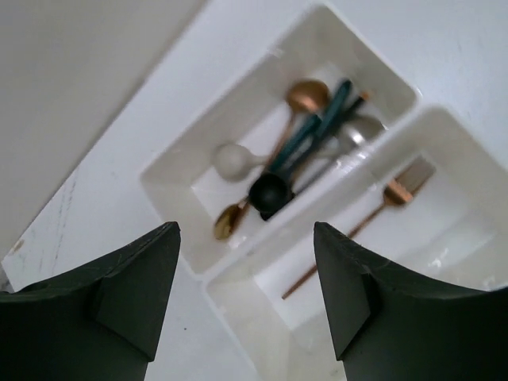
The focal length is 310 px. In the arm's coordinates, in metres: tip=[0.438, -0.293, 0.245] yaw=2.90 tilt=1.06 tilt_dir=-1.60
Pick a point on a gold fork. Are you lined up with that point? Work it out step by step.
Gold fork: pixel (402, 188)
Spot straight below the gripper: (321, 232)
Error right in the image ~ 0.088 m
Error up in the image ~ 0.044 m
Image right, in the arm's axes = (cos(yaw), sin(yaw)) = (cos(2.90), sin(2.90)) = (-0.971, 0.239)
Image up, in the arm's axes = (-sin(yaw), cos(yaw)) = (-0.239, -0.971)
Move = error right * image right + error up * image up = 0.088 * (-0.971, 0.239) + 0.044 * (-0.239, -0.971) = (-0.096, -0.022) m
Goal = tip + move = (0.438, -0.293) + (-0.096, -0.022) = (0.342, -0.315) m
Length of the move = sqrt((-0.096)**2 + (-0.022)**2) = 0.098 m
Lined up (within 0.02 m)? 0.098 >= 0.02, so no
